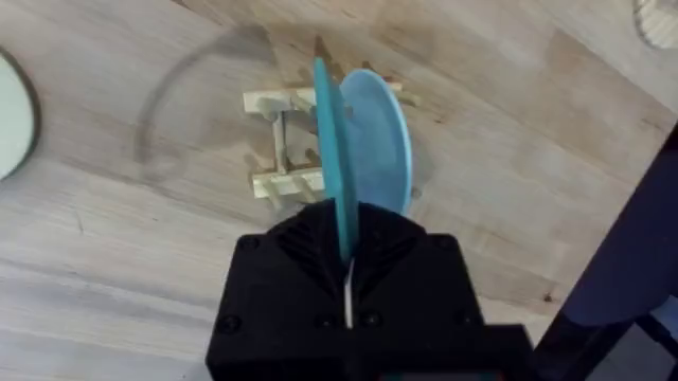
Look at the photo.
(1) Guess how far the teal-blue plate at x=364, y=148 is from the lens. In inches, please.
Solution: 10.1 in.
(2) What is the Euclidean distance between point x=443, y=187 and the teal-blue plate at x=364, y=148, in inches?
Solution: 5.7 in.
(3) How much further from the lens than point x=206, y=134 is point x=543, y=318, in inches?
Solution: 7.0 in.
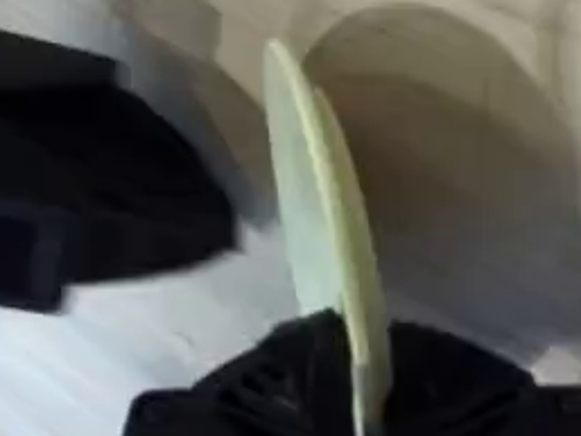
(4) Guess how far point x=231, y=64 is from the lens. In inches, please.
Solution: 10.1 in.
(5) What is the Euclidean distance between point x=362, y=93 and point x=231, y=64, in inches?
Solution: 1.9 in.
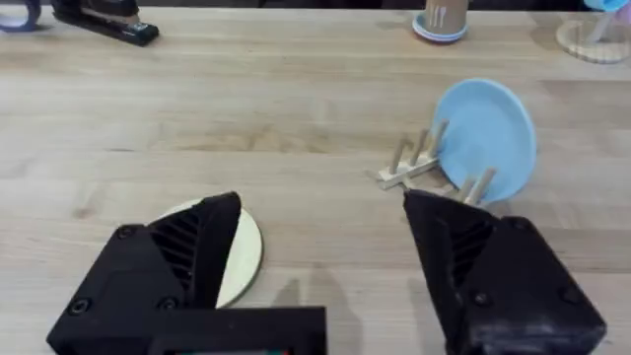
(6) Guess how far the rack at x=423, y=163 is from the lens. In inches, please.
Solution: 15.0 in.
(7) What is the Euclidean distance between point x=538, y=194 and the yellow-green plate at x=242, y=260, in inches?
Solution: 12.2 in.
